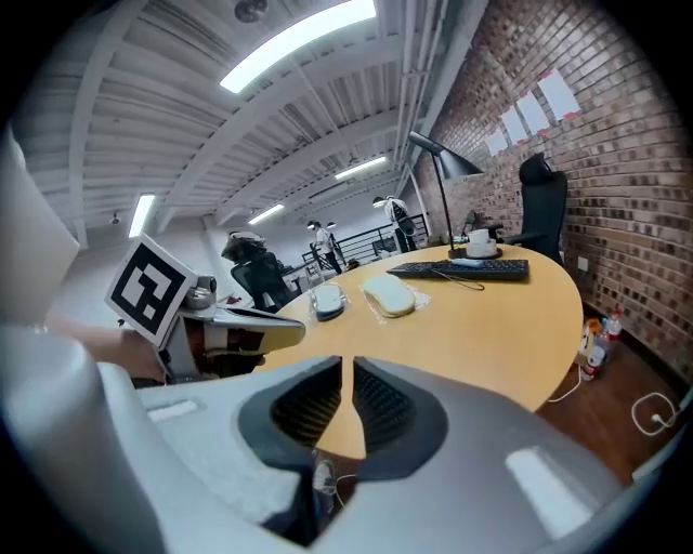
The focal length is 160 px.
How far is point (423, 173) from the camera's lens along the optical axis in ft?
11.46

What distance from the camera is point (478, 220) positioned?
200.6cm

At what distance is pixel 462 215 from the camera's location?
2.44 meters

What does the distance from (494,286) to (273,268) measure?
168.5cm

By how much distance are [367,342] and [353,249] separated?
487.7 cm

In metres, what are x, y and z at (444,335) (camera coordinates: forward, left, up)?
(0.240, -0.161, -0.099)

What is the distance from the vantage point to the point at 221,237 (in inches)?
150.08

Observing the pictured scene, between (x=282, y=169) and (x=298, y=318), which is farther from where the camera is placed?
(x=282, y=169)

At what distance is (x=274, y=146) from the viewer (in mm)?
2387

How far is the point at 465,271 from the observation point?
37.1 centimetres

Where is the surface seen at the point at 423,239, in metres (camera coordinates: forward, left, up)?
(4.584, -2.282, 1.110)

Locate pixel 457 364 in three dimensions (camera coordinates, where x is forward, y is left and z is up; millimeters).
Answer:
(180, -147, -118)

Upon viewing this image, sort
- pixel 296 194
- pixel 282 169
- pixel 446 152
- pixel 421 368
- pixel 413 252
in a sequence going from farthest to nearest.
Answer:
pixel 296 194, pixel 282 169, pixel 413 252, pixel 446 152, pixel 421 368

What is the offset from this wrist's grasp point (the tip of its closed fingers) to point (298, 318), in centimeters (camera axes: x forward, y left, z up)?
(42.9, 16.3, -9.2)

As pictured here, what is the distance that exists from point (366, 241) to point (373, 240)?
205mm

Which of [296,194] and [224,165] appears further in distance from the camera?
[296,194]

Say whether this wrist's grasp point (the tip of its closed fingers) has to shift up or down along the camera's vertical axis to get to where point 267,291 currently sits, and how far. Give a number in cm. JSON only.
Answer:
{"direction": "down", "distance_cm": 10.6}

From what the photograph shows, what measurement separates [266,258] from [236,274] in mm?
383

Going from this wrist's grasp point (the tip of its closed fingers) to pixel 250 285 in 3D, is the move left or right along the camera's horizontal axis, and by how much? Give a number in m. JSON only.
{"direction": "left", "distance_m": 0.996}

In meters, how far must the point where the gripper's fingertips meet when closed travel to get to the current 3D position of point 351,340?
0.23

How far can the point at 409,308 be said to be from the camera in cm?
34.6

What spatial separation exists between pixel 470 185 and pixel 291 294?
9.410 ft

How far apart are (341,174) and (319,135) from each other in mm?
1039

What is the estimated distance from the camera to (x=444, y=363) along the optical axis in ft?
0.63

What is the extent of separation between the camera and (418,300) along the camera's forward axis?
0.38 meters

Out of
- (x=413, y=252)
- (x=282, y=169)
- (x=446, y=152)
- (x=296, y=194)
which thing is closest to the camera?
(x=446, y=152)
